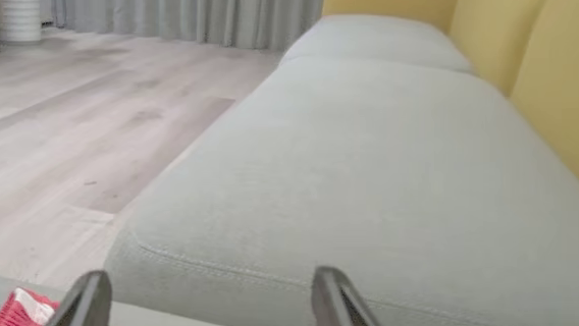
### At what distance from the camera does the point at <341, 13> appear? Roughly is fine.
The camera sees the point at <341, 13> at a depth of 2.6 m.

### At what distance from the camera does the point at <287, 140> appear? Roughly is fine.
The camera sees the point at <287, 140> at a depth of 0.7 m.

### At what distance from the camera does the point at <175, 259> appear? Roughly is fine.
The camera sees the point at <175, 259> at a depth of 0.5 m.

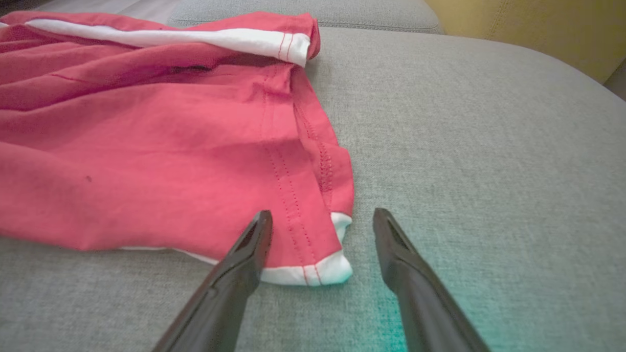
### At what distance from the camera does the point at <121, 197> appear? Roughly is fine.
The camera sees the point at <121, 197> at a depth of 0.1 m.

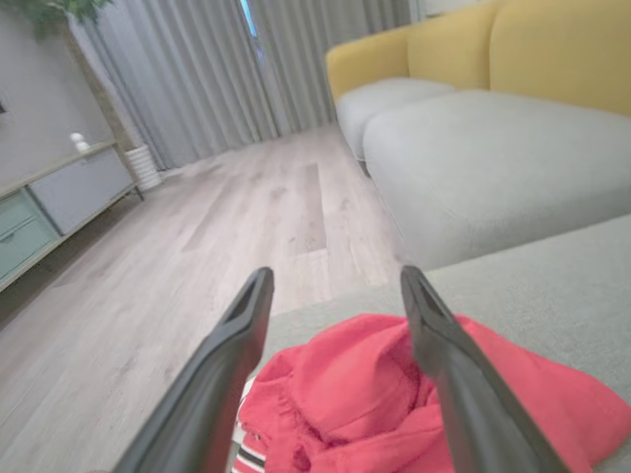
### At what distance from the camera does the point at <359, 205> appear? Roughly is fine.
The camera sees the point at <359, 205> at a depth of 1.5 m.

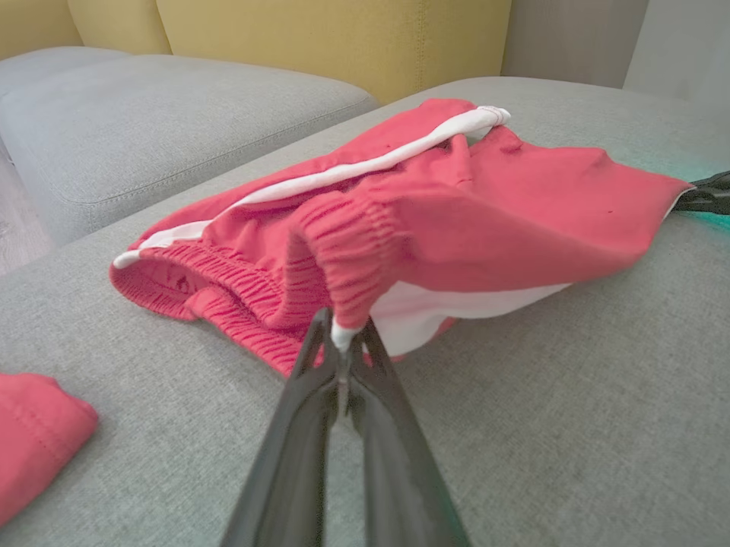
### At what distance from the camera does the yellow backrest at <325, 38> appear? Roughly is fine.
The camera sees the yellow backrest at <325, 38> at a depth of 0.8 m.

